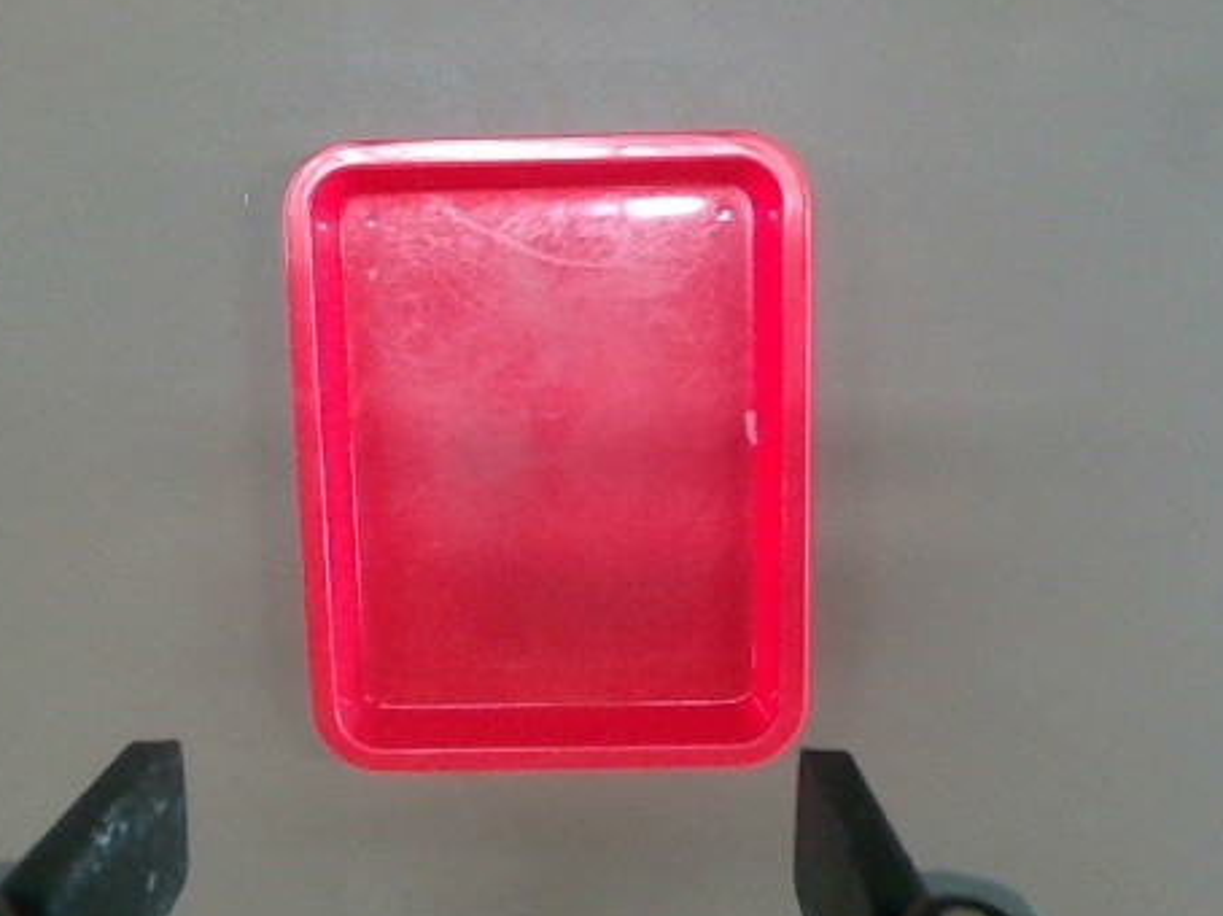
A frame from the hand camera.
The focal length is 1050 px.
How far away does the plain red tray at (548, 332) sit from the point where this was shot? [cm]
56.2 cm
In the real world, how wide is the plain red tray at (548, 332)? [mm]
266 mm
